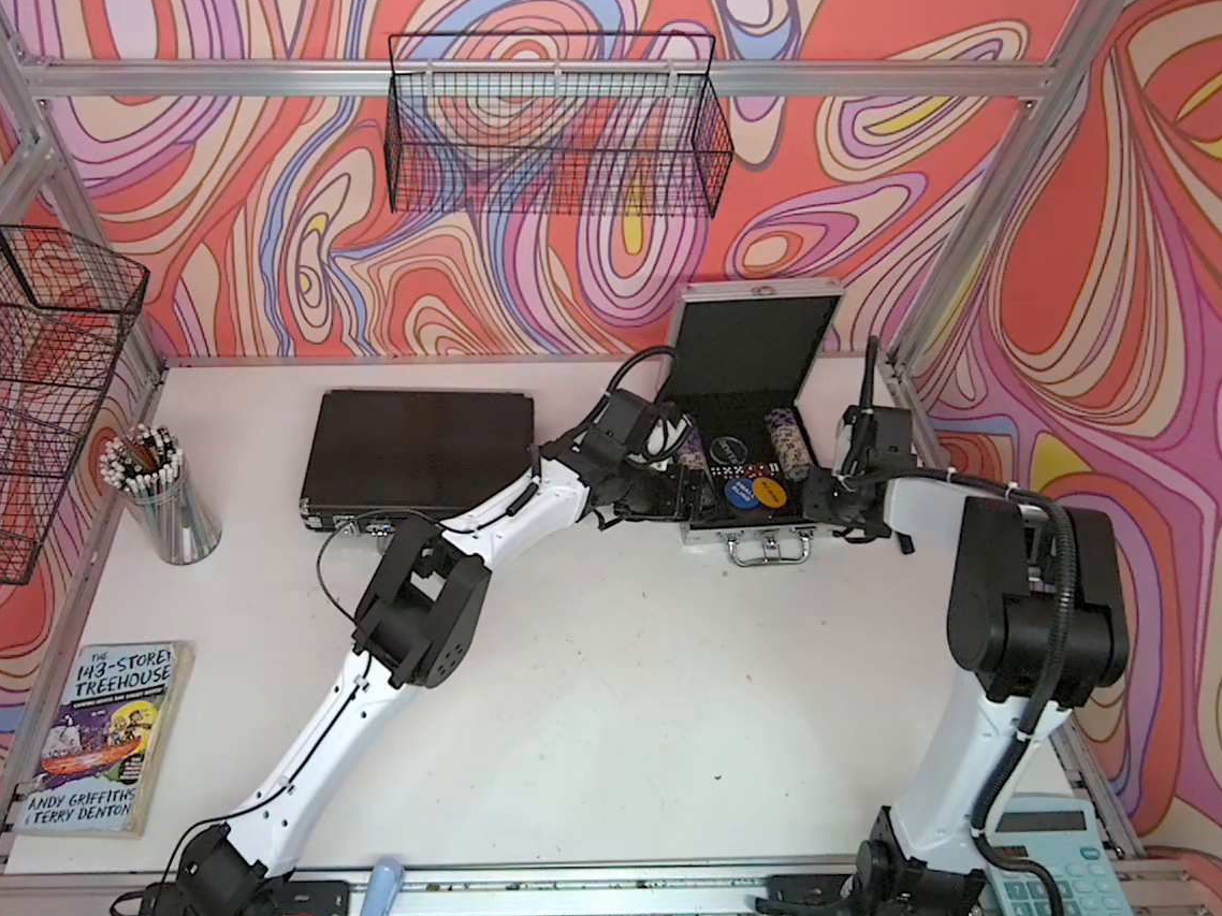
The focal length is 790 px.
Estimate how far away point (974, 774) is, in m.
0.59
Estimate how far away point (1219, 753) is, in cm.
72.7
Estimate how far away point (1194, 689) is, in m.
0.75
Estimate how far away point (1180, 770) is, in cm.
77.8
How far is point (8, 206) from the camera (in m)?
0.85
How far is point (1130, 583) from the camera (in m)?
0.82
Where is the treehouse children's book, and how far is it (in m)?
(111, 736), 0.834 m
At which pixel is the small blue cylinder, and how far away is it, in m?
(387, 877), 0.741 m
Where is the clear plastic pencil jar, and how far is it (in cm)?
(142, 460), 91.1 cm
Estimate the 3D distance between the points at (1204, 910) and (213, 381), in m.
1.35
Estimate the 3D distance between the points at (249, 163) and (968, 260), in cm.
97.7
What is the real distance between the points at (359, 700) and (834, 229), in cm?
89.2
